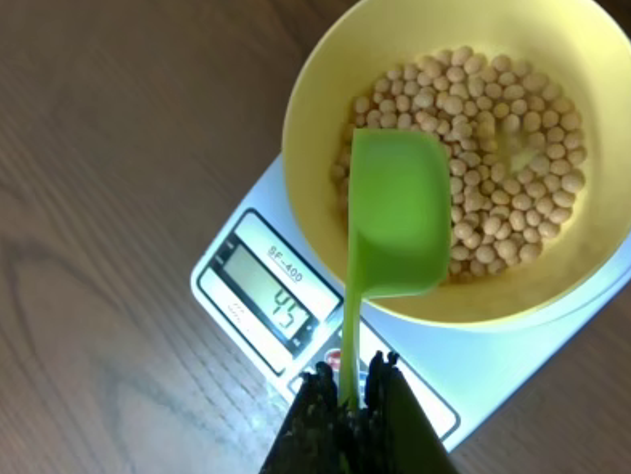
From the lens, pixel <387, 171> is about 11.6 cm away.
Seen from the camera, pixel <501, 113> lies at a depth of 19.7 cm.
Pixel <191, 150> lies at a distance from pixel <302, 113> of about 12.8 cm.
